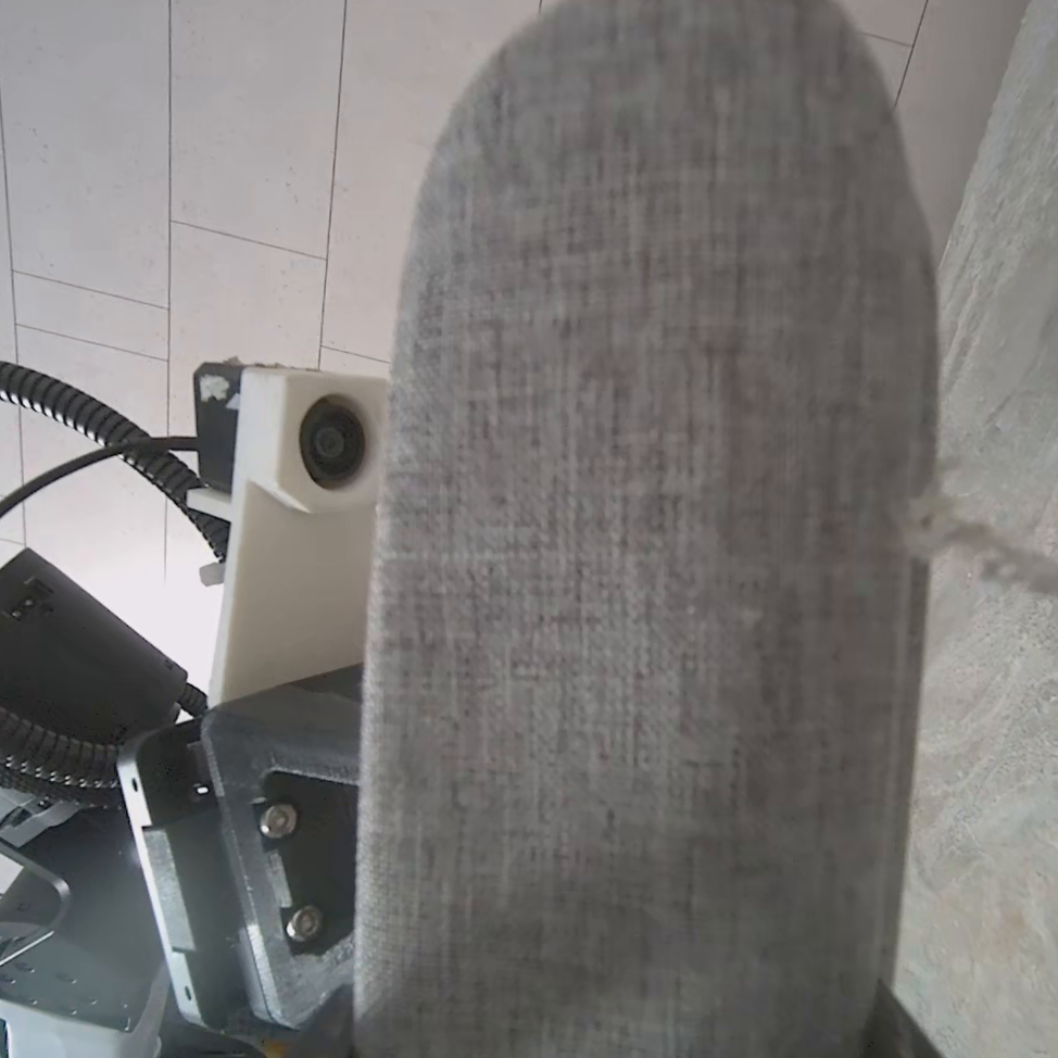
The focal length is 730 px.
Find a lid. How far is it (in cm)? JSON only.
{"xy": [649, 469], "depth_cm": 6.4}
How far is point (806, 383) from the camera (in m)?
0.063
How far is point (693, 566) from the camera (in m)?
0.064
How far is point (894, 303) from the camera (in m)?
0.065
